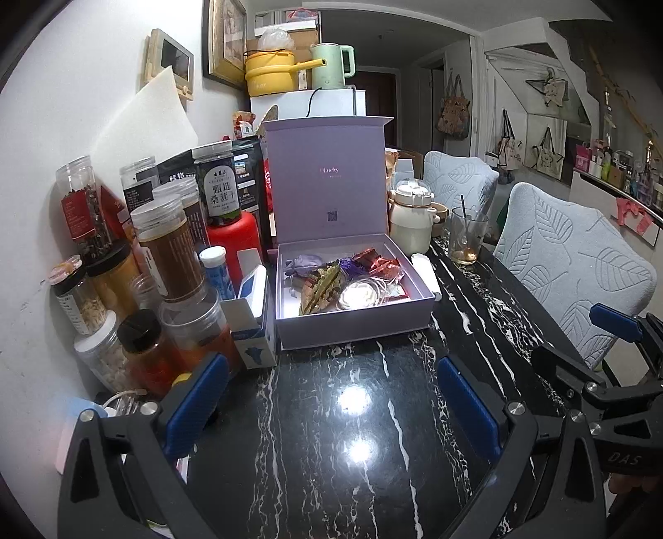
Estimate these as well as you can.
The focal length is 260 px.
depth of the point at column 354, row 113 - 0.948 metres
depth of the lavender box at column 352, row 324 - 0.334 metres
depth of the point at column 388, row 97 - 3.073 metres
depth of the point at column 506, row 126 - 1.458 metres
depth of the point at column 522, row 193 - 0.465 metres
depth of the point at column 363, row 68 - 2.754 metres
